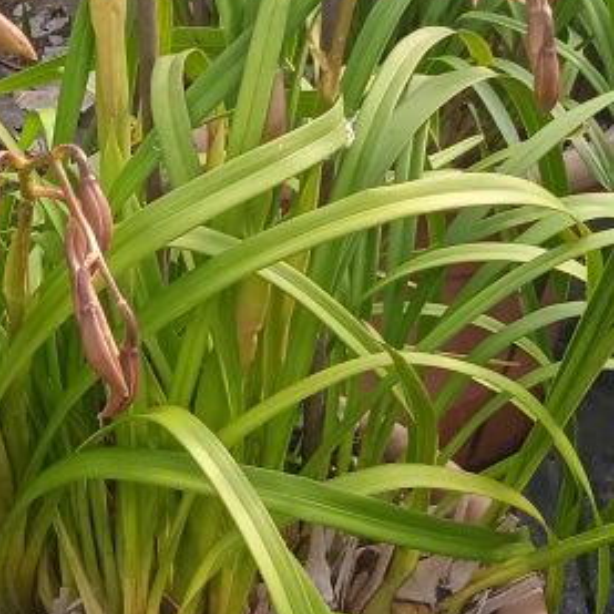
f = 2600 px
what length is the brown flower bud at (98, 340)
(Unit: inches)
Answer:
2.5 in.
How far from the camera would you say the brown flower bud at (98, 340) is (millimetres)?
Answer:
1112 mm.
